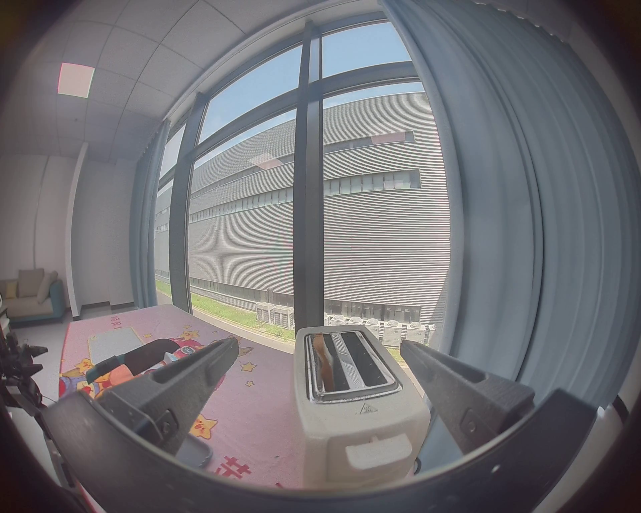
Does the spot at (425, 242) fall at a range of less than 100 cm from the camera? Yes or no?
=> yes
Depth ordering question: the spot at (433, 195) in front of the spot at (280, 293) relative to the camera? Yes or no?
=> yes
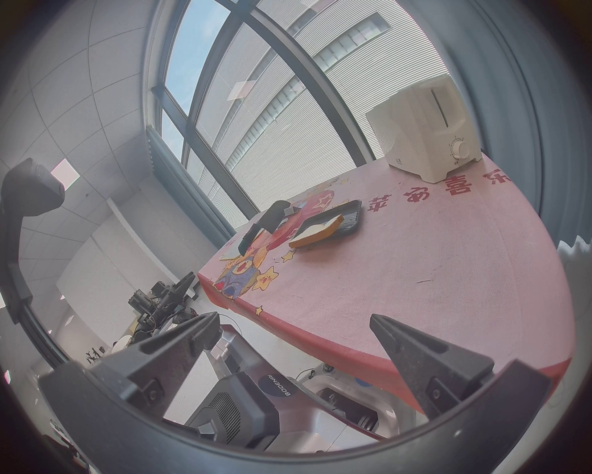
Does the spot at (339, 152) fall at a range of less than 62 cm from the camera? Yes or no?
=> no
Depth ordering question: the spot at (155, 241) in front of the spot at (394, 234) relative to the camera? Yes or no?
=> no
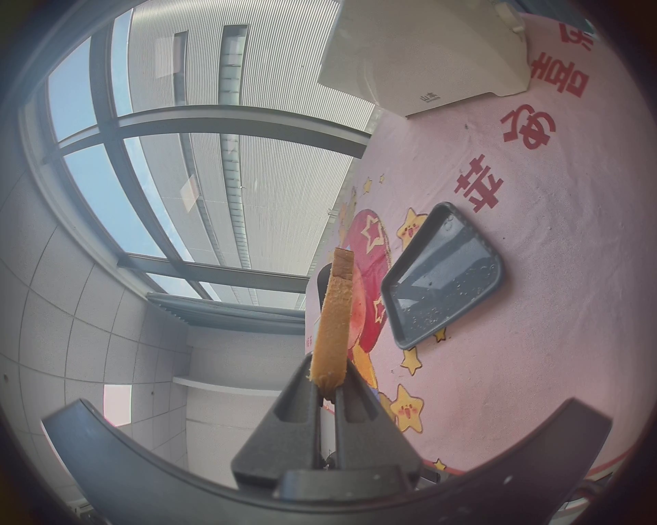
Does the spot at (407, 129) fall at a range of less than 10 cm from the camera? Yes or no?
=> no
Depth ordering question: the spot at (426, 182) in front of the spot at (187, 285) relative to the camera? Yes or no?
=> yes
